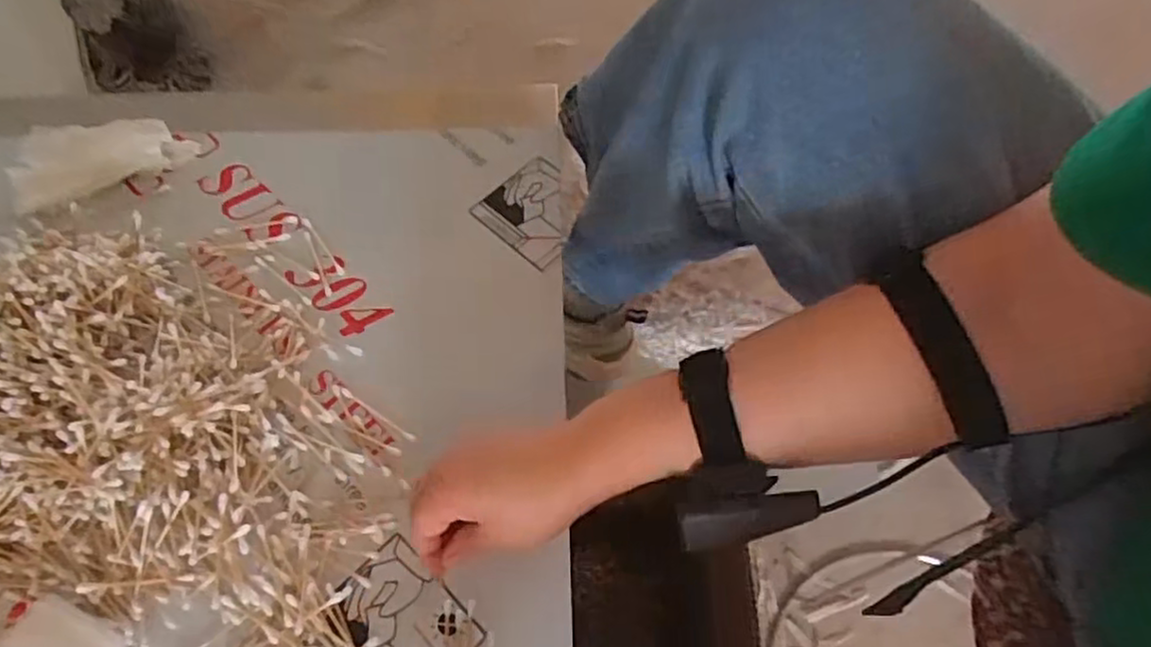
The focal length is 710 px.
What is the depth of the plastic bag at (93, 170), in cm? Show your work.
Opposite edges: (13, 194), (200, 144)
Real size: about 18.1 cm
Size in the image = sqrt((200 - 13)^2 + (194 - 144)^2) = 194 px
Depth = focal length * real size / size in the image = 710 * 18.1 / 194 = 66.2 cm
